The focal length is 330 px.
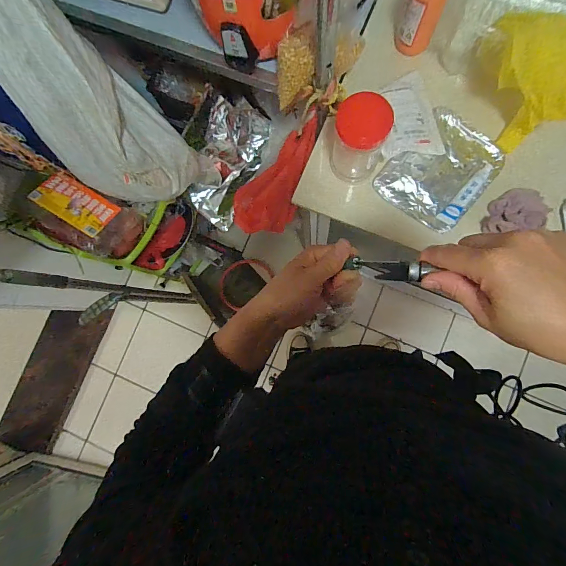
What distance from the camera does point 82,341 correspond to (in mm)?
1391

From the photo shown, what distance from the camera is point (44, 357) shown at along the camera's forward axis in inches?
54.26

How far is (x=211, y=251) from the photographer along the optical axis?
136.3 cm

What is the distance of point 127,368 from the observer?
1439 mm

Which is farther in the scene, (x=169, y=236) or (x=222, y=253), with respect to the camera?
(x=222, y=253)

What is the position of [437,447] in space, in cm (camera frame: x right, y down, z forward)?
(19.3, 20.6, 41.2)

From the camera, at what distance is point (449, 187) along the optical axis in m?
0.622

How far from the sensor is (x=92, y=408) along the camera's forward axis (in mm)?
1403

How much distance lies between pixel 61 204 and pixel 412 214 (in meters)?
0.790

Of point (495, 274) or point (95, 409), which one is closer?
point (495, 274)

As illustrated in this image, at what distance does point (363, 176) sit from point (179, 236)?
28.00 inches

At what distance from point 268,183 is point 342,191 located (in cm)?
23.6

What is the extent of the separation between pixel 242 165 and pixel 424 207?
1.955 feet

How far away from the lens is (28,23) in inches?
20.61

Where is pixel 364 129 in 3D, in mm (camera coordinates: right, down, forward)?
(128, -241, 517)

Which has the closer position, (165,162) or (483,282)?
(483,282)

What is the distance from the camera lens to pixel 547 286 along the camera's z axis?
0.210m

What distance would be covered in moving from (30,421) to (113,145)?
1.325 meters

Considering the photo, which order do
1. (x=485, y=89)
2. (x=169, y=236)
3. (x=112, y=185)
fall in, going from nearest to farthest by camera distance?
(x=485, y=89) → (x=112, y=185) → (x=169, y=236)

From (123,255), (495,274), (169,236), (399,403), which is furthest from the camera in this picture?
(169,236)

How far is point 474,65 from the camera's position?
628 mm

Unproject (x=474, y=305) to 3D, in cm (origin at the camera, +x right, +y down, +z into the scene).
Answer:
(14.5, 1.7, 24.9)

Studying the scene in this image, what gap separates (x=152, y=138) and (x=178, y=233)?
438 mm
